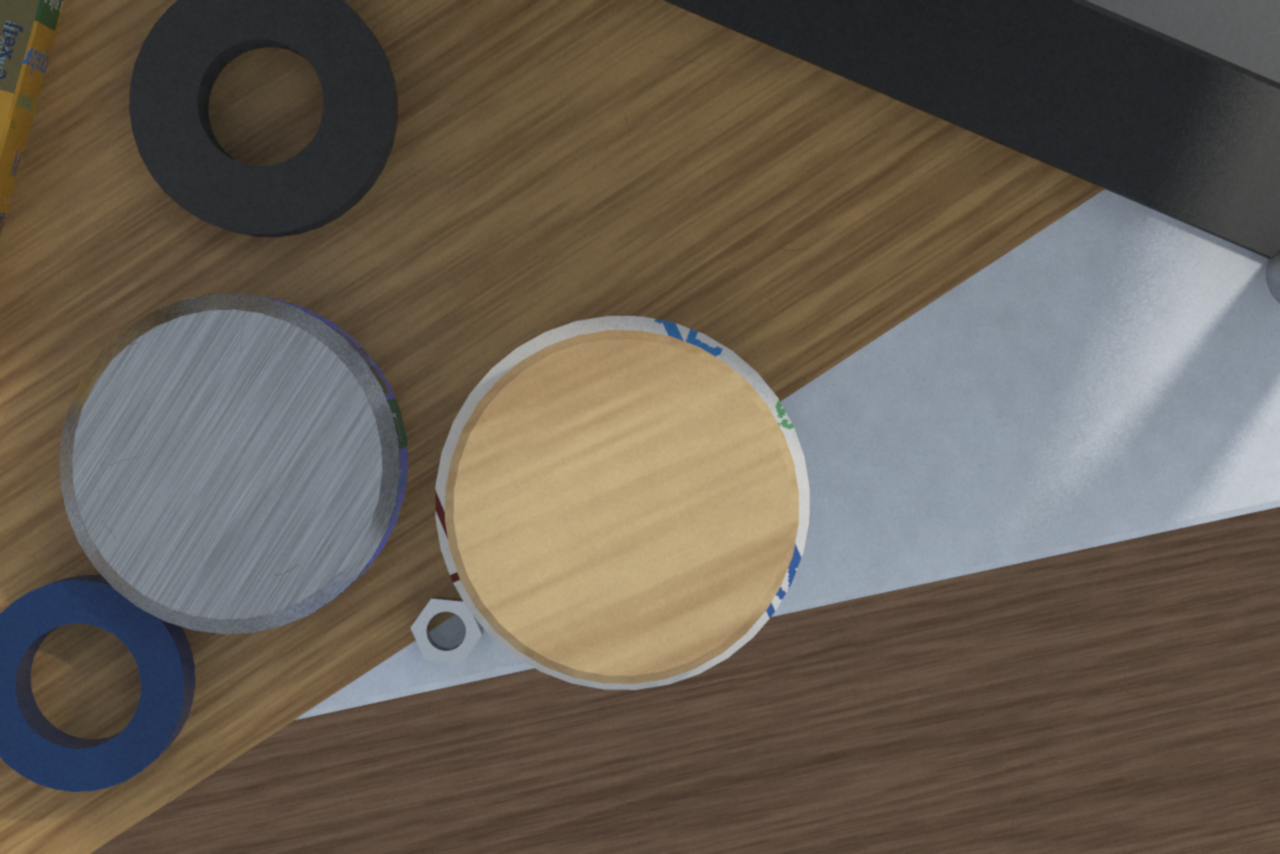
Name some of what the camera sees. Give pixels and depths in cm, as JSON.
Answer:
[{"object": "can", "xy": [233, 462], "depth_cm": 72.2}, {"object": "jar", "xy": [622, 502], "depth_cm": 62.5}]

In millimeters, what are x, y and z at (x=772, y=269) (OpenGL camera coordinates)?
(34, 41, -756)

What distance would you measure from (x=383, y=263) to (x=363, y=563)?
0.270 feet

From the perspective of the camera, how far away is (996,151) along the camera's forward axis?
755mm

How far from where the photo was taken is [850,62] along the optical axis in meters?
0.75

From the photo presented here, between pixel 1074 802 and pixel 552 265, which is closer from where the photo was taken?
pixel 552 265

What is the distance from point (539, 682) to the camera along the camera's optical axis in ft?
4.59

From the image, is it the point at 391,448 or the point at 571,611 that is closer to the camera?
the point at 571,611

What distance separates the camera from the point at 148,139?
736 millimetres

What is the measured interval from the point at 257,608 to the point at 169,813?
2.310 ft

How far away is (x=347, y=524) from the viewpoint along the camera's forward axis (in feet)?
2.37

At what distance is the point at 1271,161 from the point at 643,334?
21.0cm

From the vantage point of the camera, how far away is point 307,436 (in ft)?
2.37

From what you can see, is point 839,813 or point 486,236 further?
point 839,813

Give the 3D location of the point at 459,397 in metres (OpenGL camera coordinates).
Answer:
(-0.047, 0.008, -0.757)

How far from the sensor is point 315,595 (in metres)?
0.72

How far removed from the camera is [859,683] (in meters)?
1.40

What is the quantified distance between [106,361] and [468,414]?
12.5cm
